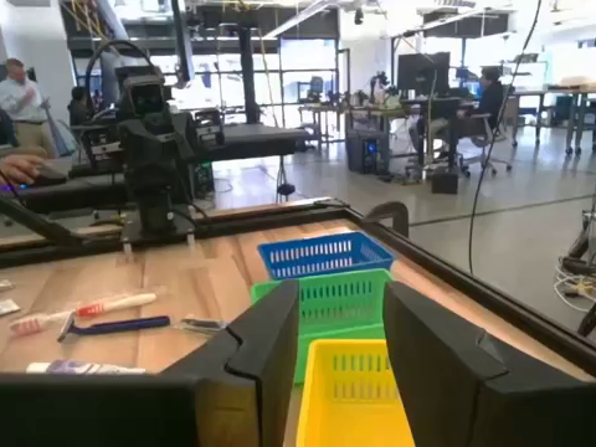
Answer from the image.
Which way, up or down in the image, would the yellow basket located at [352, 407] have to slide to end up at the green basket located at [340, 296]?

up

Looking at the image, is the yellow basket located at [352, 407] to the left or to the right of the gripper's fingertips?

right

